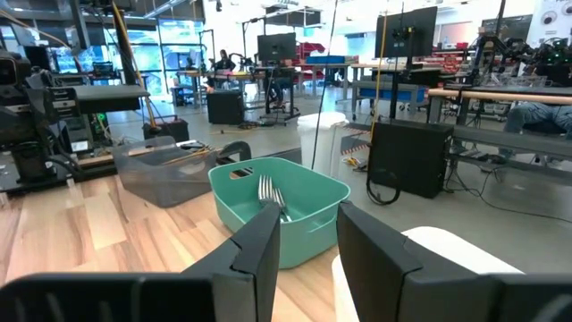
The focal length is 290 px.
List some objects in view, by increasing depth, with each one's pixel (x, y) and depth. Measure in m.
- white plastic container: [444, 243], 0.287 m
- green plastic basket: [312, 199], 0.460 m
- gray plastic bin: [163, 173], 0.489 m
- silver fork: [267, 192], 0.505 m
- black computer case: [411, 156], 2.227 m
- white plastic container: [327, 157], 2.459 m
- black monitor: [423, 21], 2.492 m
- blue storage bin: [405, 96], 3.326 m
- black monitor: [277, 46], 3.632 m
- black computer case: [226, 107], 4.533 m

